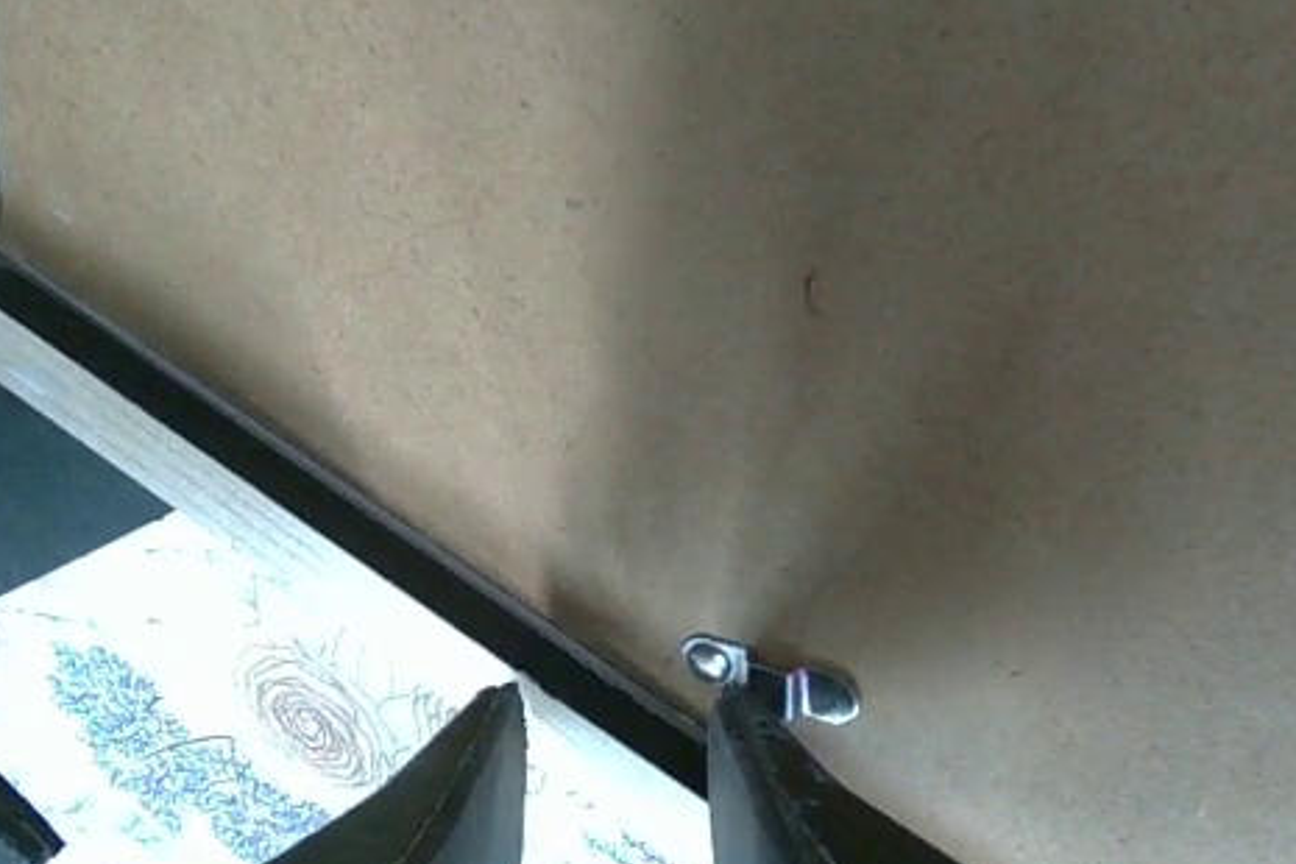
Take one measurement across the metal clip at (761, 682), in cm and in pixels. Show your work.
True span ≈ 2.3 cm
Edge pixels: (683, 659), (860, 711)
Span in the image = √((860 − 683)² + (711 − 659)²) = 184 px
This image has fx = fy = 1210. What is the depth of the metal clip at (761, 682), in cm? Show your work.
Depth = focal length × true span / span in the image = 1210 × 2.3 / 184 = 15.1 cm
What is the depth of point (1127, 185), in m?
0.099
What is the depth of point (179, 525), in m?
0.212
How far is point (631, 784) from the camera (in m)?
0.168
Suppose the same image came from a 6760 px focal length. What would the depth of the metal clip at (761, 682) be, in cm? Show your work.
Depth = focal length × true span / span in the image = 6760 × 2.3 / 184 = 84.5 cm
